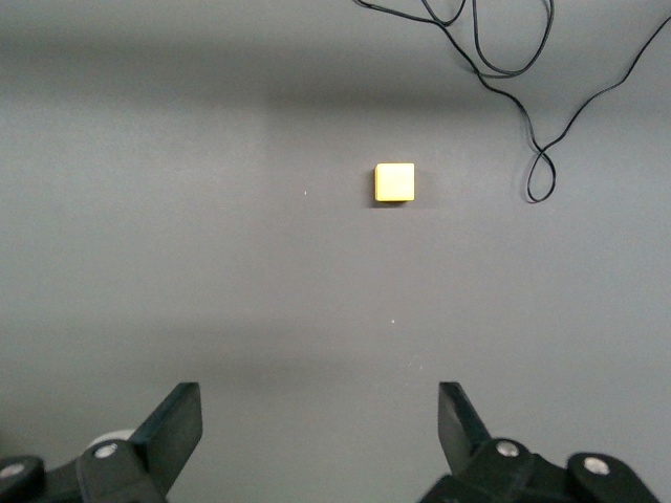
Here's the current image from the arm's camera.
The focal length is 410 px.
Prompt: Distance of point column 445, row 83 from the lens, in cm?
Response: 58.9

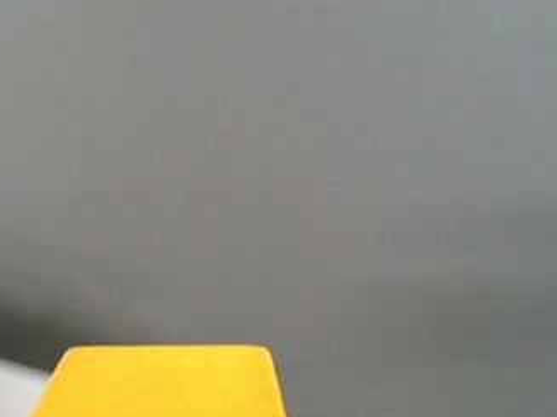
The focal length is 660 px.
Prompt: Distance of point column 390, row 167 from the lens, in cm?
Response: 46.5

